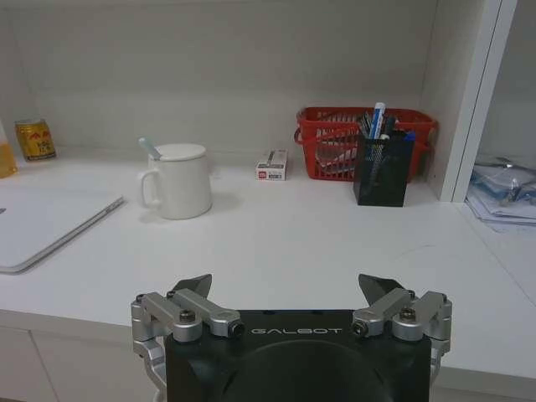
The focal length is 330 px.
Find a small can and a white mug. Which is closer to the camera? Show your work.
Small can: at (34, 138), depth ~ 74.1 cm
White mug: at (179, 180), depth ~ 47.4 cm
Depths: 47.4 < 74.1
Answer: white mug
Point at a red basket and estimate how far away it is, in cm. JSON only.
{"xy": [334, 141], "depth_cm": 59.5}
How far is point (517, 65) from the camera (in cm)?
65.5
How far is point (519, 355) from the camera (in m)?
0.271
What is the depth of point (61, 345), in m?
0.332
